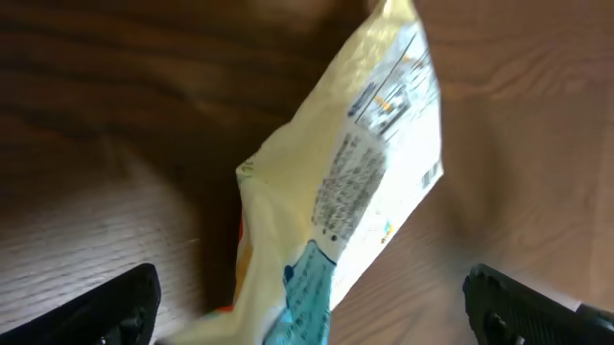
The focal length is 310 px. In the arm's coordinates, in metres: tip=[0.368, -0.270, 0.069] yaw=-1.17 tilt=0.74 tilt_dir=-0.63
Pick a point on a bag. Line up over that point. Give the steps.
Bag: at (355, 182)
Spot straight below the gripper: (255, 253)
Error right in the picture ≈ 0.027 m
Error up in the picture ≈ 0.029 m
Picture right, in the arm's axes = (cos(yaw), sin(yaw)) = (cos(-1.17), sin(-1.17)) = (0.390, -0.921)
Picture up, in the arm's axes = (-sin(yaw), cos(yaw)) = (0.921, 0.390)
Move = error right × picture right + error up × picture up = 0.027 × (0.390, -0.921) + 0.029 × (0.921, 0.390) = (0.037, -0.014) m
New position = tip + move = (0.368, -0.270) + (0.037, -0.014) = (0.405, -0.284) m
Length of the move = √(0.037² + (-0.014)²) = 0.040 m
Lined up to begin with (within 0.02 m)? 0.040 ≥ 0.02, so no
